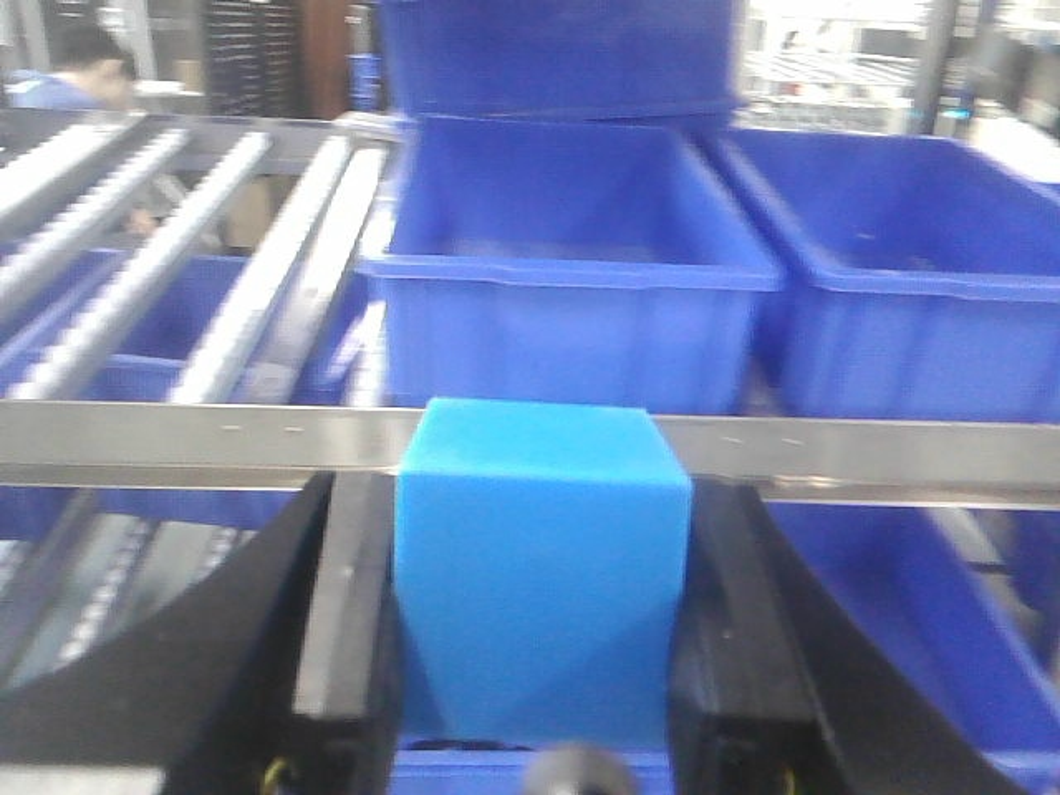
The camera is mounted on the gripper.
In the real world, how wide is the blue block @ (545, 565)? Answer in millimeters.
36 mm
